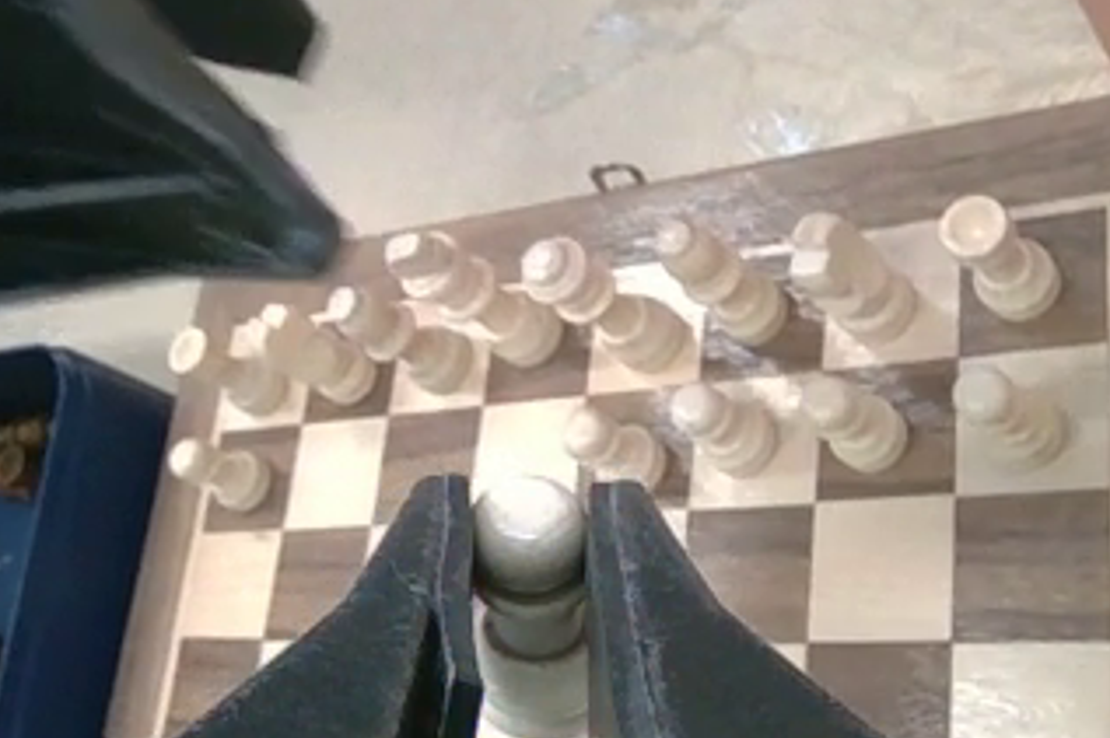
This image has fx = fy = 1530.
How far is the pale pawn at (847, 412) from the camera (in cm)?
31.9
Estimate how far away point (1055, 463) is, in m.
0.297
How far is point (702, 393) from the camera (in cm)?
33.9
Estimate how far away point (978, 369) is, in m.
0.313
